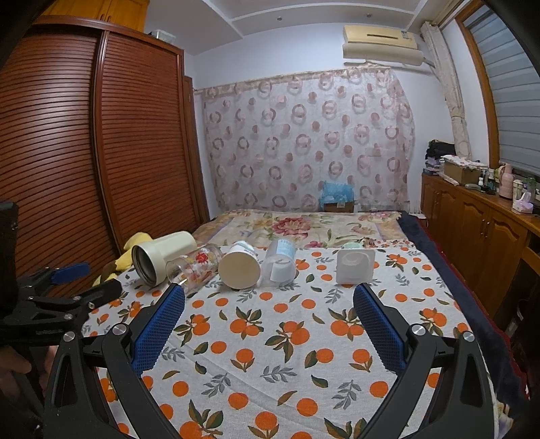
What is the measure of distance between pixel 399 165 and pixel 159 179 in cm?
211.8

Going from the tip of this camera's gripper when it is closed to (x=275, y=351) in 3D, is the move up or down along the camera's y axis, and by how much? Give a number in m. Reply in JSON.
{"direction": "down", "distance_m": 0.112}

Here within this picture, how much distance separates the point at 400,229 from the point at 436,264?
0.416m

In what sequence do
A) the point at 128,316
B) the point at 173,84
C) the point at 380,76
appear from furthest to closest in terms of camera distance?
1. the point at 380,76
2. the point at 173,84
3. the point at 128,316

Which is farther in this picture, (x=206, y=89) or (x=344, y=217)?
(x=206, y=89)

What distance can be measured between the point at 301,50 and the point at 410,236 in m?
2.104

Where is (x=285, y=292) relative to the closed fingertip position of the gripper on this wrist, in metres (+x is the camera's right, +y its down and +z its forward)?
(0.025, 0.069, 0.198)

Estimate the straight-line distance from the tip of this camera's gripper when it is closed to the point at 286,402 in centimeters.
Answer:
13.8

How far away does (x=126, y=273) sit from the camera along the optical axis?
0.414m

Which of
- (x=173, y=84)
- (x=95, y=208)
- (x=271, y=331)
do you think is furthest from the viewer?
(x=173, y=84)

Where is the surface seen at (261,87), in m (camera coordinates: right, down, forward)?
(-0.083, -1.510, 1.881)

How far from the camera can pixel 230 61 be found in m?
1.837

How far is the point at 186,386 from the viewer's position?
169 mm

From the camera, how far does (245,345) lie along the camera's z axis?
0.231 meters

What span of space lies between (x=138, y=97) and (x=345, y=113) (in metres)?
1.826

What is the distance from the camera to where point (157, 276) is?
13.42 inches

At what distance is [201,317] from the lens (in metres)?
0.283

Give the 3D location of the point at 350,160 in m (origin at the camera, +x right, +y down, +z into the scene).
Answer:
(0.835, -0.687, 1.944)

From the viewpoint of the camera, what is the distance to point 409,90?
4.730ft

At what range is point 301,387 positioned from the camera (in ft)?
0.546

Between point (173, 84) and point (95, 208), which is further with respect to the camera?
point (173, 84)

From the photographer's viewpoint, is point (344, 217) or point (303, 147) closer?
point (344, 217)

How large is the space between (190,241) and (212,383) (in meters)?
0.316

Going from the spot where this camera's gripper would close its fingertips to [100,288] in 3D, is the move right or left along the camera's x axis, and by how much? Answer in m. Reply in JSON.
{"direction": "left", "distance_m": 0.139}

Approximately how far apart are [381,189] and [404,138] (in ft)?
1.993

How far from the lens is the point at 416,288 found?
27.1cm

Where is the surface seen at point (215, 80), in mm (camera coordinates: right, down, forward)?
(-631, -1743, 1960)
